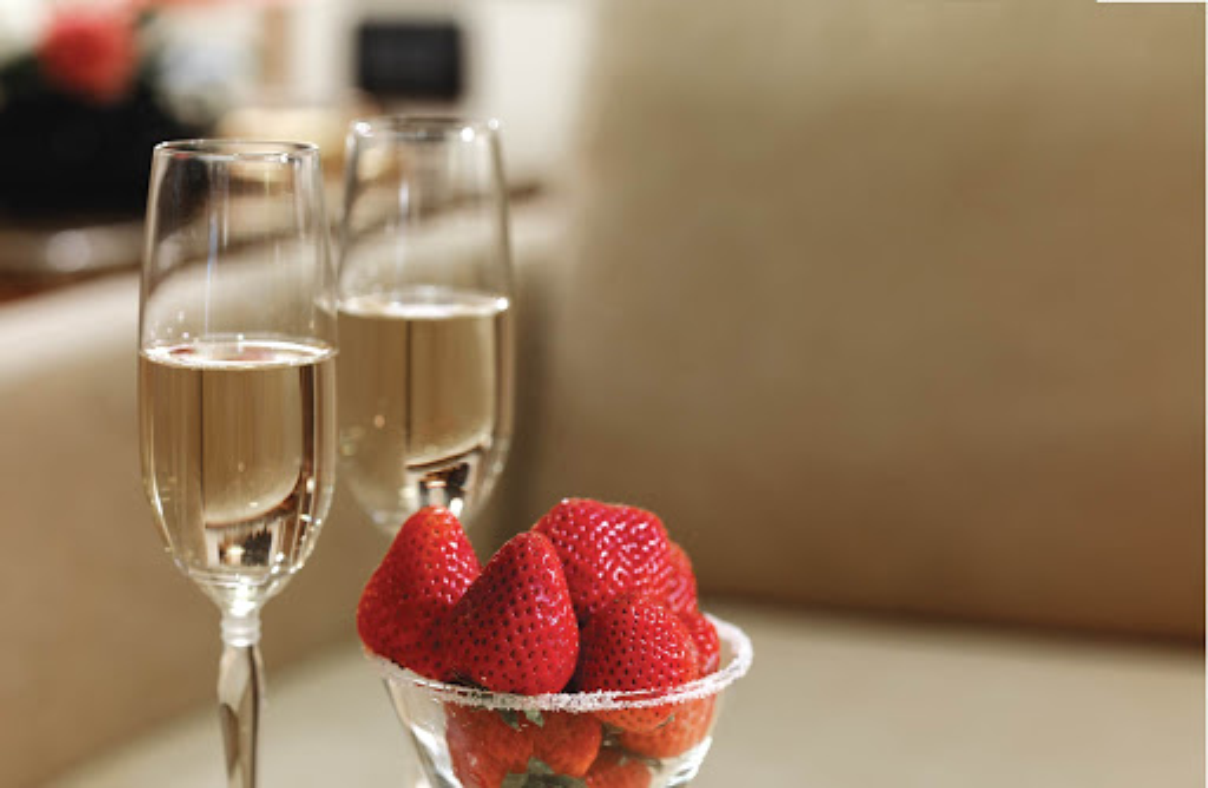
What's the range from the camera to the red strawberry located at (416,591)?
73.5 cm

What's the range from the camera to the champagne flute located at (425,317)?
86.1 cm

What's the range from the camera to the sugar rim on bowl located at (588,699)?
70.2 cm

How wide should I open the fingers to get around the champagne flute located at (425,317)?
5.6 cm

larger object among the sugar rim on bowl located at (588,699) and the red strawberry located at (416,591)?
the sugar rim on bowl

